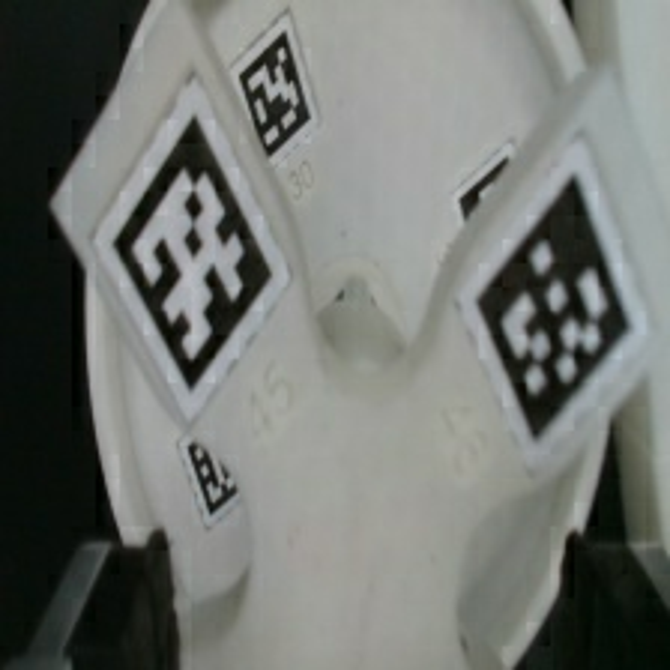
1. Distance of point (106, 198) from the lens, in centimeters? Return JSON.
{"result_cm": 7.7}
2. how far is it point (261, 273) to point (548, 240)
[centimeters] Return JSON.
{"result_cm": 4.8}
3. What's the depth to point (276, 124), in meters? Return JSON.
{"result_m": 0.182}
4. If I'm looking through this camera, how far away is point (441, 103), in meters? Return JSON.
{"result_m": 0.178}
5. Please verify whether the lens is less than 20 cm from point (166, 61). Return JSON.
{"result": true}
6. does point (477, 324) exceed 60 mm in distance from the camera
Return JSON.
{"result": true}
